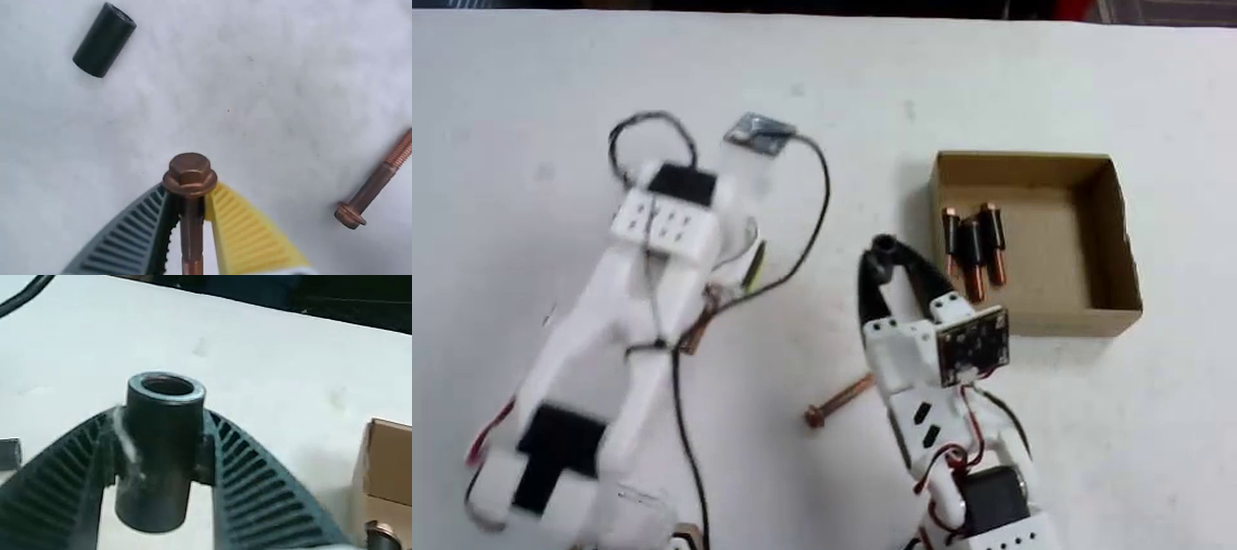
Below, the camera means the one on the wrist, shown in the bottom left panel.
the black sleeve located at column 163, row 494 span across - 2.1 cm
the black sleeve located at column 163, row 494 longest dimension - 4.2 cm
the black sleeve located at column 163, row 494 distance from lens - 12.5 cm
